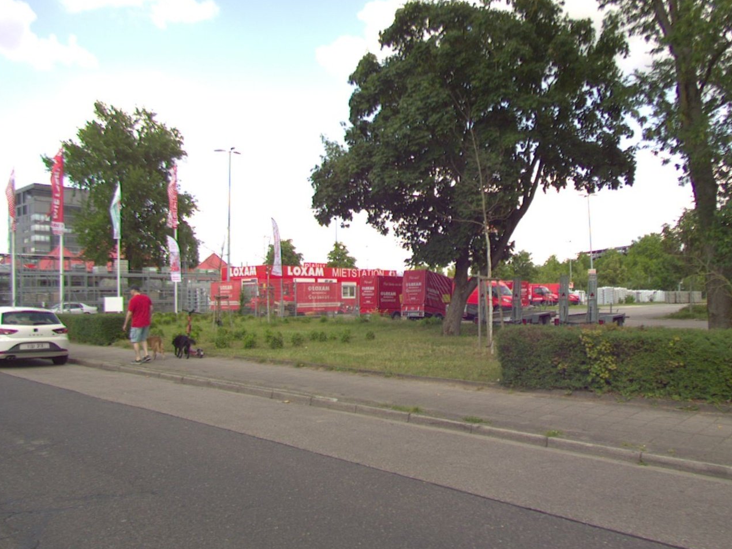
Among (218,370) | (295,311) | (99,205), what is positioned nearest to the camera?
(218,370)

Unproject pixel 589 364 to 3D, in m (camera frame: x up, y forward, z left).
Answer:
(-1.29, 8.18, -3.29)

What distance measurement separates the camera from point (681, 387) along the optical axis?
734 cm

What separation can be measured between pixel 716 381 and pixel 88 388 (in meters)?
10.5

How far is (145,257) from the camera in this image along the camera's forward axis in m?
63.1

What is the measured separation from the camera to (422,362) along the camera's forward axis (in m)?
13.1

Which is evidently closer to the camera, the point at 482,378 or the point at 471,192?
the point at 482,378

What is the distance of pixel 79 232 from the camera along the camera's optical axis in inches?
2382

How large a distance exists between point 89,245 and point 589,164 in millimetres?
57355

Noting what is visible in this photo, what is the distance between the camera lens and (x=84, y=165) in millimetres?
66383

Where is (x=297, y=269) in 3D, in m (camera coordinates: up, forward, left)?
(0.34, 46.27, 5.28)

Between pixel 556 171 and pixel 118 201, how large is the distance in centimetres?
4431

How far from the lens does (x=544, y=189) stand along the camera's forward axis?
2263 cm

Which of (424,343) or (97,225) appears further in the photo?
(97,225)

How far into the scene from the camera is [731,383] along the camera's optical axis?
22.3 feet

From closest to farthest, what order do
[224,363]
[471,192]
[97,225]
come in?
[224,363] < [471,192] < [97,225]

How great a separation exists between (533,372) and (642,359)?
1.62m

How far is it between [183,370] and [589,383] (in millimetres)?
9154

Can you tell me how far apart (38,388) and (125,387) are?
1459 millimetres

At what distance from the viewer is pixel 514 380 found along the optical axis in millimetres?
8785

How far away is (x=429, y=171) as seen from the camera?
1752cm

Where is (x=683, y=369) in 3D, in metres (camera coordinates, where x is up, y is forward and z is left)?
(-1.21, 7.15, -4.15)

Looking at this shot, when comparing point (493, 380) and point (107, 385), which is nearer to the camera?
point (493, 380)
